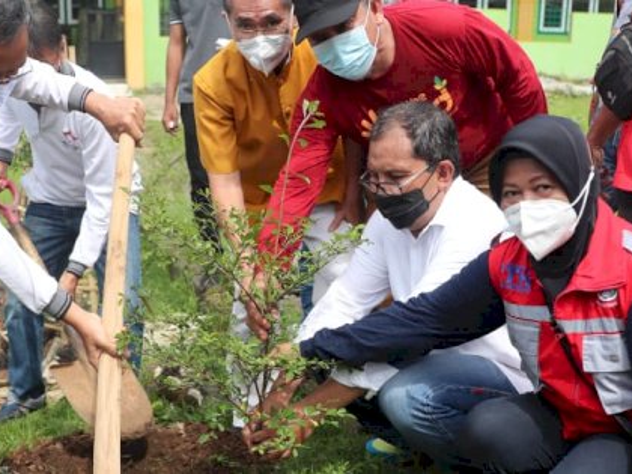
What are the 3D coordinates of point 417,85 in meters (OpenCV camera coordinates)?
(0.32, -0.48, 3.70)

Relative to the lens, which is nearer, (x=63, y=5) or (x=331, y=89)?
(x=331, y=89)

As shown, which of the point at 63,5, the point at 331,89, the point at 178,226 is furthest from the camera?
the point at 63,5

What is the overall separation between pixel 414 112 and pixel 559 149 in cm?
70

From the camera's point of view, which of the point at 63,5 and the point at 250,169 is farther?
the point at 63,5

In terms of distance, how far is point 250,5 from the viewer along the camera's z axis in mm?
3676

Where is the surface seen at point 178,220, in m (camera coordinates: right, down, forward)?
(-0.38, -0.05, 3.23)

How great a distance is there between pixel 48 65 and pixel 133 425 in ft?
4.27

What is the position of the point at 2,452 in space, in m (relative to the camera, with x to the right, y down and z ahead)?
(-1.13, 0.78, 4.17)

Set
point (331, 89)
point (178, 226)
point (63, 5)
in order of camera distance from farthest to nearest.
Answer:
point (63, 5)
point (331, 89)
point (178, 226)

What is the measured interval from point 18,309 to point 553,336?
2.39 metres

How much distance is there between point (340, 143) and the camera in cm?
420

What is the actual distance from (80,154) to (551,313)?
7.33 ft

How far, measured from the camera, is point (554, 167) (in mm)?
2801

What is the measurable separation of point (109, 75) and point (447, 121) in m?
15.0

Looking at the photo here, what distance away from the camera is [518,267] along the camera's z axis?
3.05 m

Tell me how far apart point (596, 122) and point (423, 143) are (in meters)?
1.00

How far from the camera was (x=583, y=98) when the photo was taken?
1776cm

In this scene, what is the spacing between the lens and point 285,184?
3365 mm

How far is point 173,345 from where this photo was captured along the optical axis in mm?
3242

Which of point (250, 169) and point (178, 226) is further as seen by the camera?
point (250, 169)

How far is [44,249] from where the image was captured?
15.3 ft

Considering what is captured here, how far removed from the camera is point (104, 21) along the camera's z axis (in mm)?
17963
